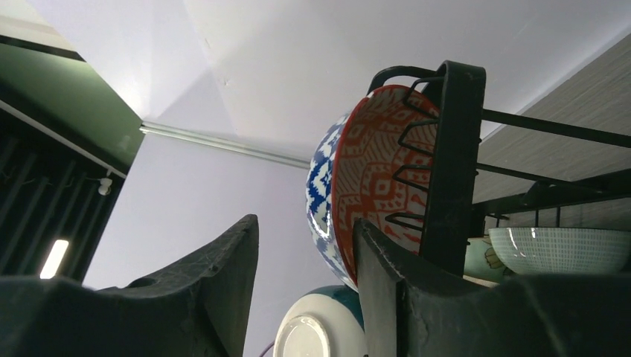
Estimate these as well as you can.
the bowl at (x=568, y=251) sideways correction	21.8 cm right.
